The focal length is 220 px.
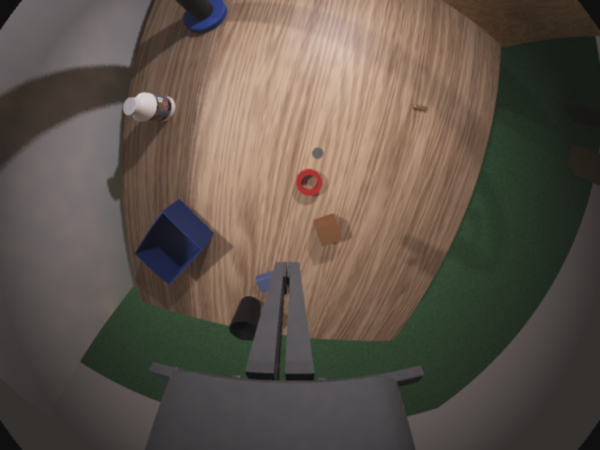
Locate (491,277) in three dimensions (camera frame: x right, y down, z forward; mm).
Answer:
(1876, 509, 1565)

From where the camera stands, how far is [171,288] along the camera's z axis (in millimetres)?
536

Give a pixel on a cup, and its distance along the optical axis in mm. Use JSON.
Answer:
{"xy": [248, 314], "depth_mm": 479}

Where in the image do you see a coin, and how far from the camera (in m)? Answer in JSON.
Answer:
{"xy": [317, 152], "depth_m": 0.409}

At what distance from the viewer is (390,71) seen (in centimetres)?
34.3

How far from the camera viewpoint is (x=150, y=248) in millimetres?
451

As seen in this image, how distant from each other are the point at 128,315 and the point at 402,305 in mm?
2311

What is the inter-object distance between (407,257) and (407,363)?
2.351 m

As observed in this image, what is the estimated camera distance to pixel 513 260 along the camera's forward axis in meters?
1.511

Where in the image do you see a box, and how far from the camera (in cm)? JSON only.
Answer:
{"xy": [263, 281], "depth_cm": 50.2}

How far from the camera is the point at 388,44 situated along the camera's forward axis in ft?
1.043

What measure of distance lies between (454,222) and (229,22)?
694mm

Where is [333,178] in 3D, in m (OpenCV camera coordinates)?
(0.066, -0.092, 0.433)

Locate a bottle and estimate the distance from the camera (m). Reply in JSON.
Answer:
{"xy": [149, 107], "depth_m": 0.278}

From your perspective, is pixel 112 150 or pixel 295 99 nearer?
pixel 295 99

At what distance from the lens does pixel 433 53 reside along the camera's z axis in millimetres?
318

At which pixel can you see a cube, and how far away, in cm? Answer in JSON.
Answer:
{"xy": [327, 230], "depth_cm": 43.0}

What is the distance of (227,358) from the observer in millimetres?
1815

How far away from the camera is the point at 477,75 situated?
0.327 m

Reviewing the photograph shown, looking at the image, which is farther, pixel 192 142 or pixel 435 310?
pixel 435 310

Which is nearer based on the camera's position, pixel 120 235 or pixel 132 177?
pixel 132 177

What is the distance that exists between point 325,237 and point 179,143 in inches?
14.03

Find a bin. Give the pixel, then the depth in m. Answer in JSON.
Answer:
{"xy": [172, 242], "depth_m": 0.474}
